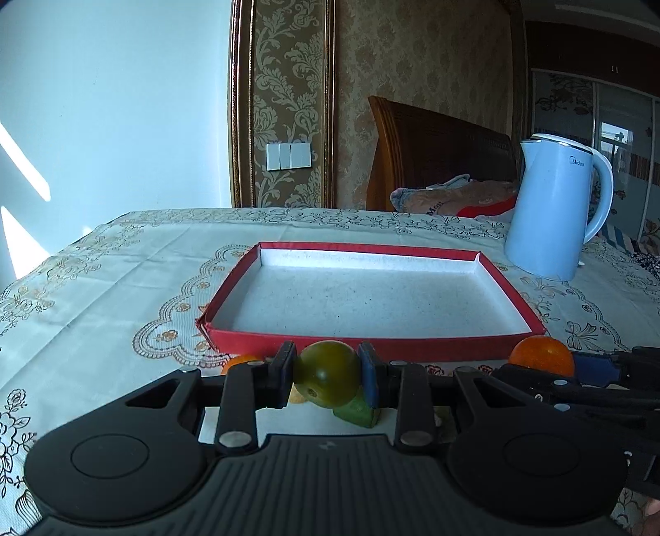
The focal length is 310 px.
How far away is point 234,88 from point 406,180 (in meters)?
0.821

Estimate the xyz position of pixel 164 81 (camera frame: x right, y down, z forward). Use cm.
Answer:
(-48.3, -57.5, 69.6)

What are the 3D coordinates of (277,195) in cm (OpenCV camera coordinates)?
(-17.0, -27.2, 103.6)

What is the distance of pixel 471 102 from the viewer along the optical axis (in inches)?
67.48

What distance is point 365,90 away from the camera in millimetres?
1159

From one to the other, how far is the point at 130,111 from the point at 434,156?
135.3 centimetres

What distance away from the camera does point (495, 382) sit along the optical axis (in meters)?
0.082

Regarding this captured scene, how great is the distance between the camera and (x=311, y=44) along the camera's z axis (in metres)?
0.875

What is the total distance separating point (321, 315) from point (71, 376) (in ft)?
0.886

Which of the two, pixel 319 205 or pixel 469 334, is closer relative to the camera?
pixel 469 334

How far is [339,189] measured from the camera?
49.49 inches

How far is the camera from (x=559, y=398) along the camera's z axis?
0.101 metres

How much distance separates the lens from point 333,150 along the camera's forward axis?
111.1 cm

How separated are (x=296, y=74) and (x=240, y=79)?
0.216m

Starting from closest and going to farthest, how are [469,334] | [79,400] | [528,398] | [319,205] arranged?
[528,398] → [79,400] → [469,334] → [319,205]

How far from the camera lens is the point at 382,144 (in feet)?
3.981

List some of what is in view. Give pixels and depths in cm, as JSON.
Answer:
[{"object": "pale blue kettle", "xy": [556, 210], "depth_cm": 38.3}, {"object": "red tray", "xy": [413, 348], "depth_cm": 24.5}, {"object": "wooden chair", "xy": [432, 153], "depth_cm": 141.0}, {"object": "dark green round fruit", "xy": [325, 373], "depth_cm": 13.0}]

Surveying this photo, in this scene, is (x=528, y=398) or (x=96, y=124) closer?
(x=528, y=398)
